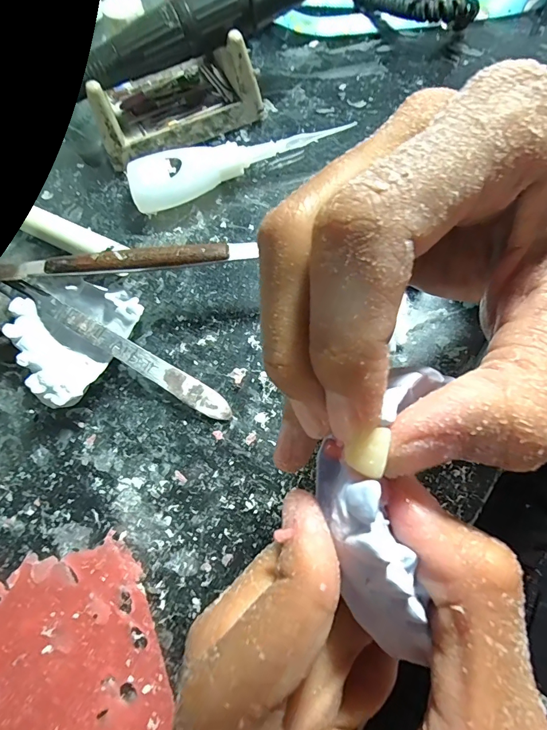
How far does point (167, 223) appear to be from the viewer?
0.219m

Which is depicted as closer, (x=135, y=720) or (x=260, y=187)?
(x=135, y=720)

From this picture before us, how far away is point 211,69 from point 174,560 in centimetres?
28.5

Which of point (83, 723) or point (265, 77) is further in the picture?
point (265, 77)

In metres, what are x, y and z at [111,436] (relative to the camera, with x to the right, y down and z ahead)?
(-0.076, 0.033, 0.179)

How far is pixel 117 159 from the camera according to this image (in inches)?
9.03

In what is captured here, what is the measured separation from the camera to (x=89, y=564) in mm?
156

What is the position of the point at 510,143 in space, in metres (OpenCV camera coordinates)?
(0.041, -0.039, 0.067)

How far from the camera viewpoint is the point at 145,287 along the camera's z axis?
0.206 m

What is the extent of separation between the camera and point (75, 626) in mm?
149

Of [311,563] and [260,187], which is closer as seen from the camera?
[311,563]

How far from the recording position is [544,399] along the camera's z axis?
0.069m

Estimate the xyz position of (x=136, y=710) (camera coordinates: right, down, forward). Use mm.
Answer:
(-50, 127, 141)

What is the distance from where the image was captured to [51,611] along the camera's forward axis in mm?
152

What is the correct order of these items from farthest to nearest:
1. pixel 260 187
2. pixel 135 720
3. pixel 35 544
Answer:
pixel 260 187
pixel 35 544
pixel 135 720

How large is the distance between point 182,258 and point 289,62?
18.8cm

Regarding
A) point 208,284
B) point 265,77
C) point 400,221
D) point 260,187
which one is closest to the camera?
point 400,221

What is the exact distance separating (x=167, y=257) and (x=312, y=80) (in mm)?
178

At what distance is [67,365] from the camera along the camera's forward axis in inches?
7.04

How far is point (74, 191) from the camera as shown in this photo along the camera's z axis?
9.15 inches

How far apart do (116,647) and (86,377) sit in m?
0.110

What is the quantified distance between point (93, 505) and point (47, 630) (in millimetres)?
47

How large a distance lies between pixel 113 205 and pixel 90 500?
166 millimetres
